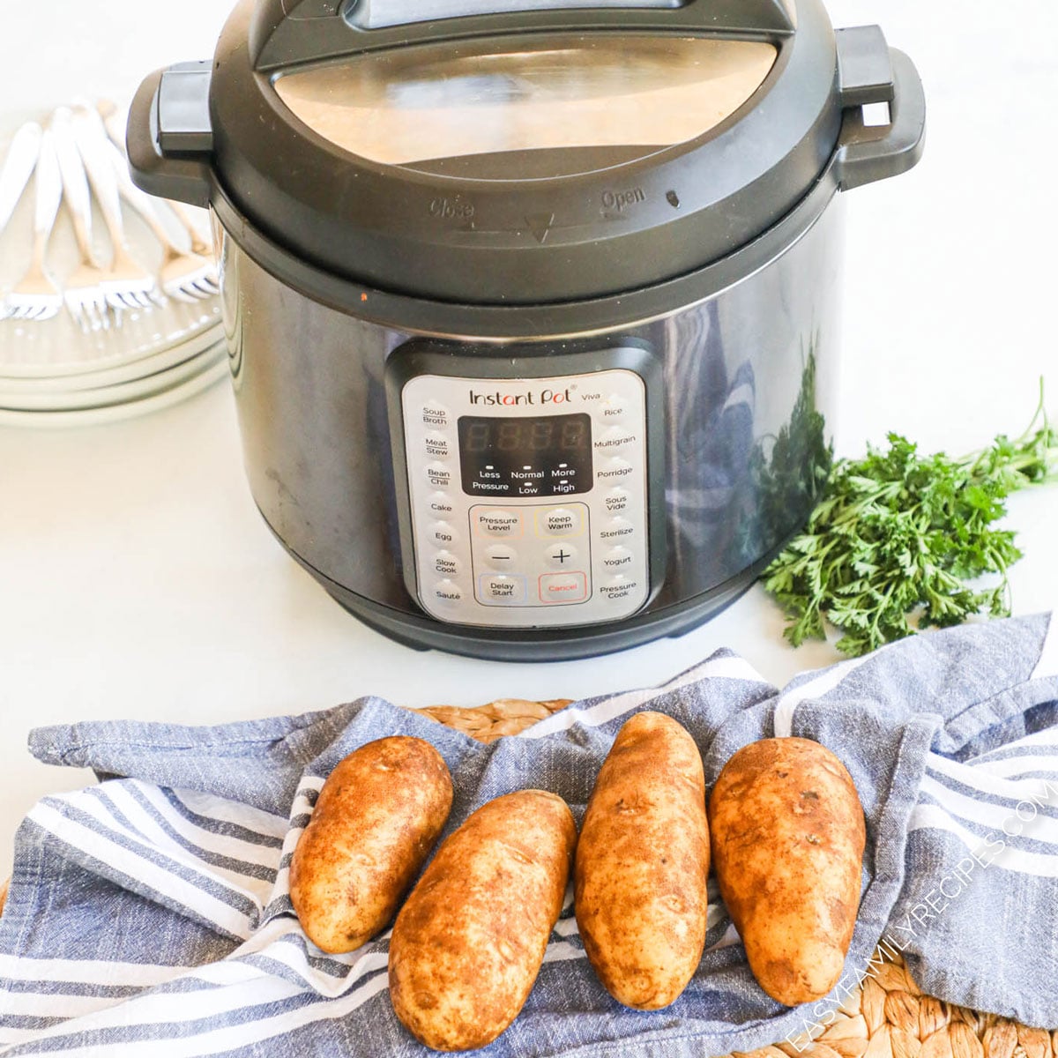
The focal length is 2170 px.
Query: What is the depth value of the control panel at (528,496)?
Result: 34.2 inches
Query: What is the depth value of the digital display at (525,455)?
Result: 33.7 inches
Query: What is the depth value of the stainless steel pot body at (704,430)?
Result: 34.8 inches
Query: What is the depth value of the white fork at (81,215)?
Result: 44.9 inches
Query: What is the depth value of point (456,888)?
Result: 32.2 inches
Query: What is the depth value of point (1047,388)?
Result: 43.6 inches
